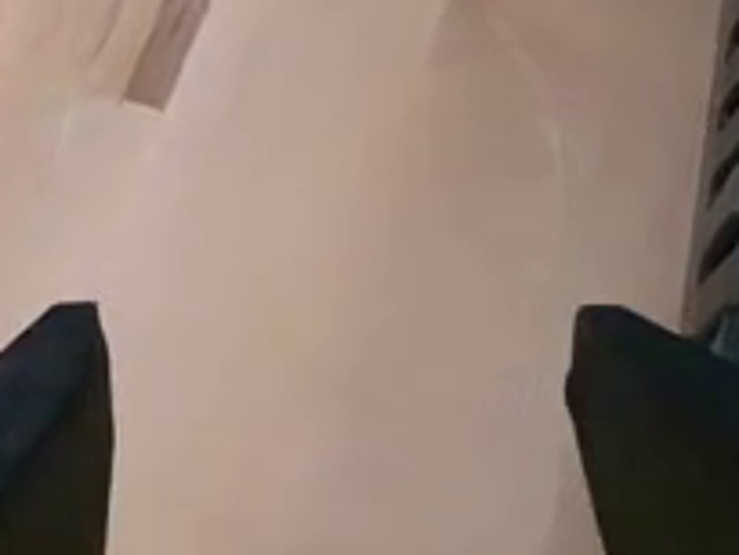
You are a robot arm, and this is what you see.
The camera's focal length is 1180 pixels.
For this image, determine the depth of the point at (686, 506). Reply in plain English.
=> The camera's distance to the point at (686, 506) comes out to 87 mm.
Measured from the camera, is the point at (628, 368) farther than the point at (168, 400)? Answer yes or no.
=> No.
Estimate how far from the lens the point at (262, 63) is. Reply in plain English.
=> From the viewpoint of this photo, the point at (262, 63) is 233 mm away.
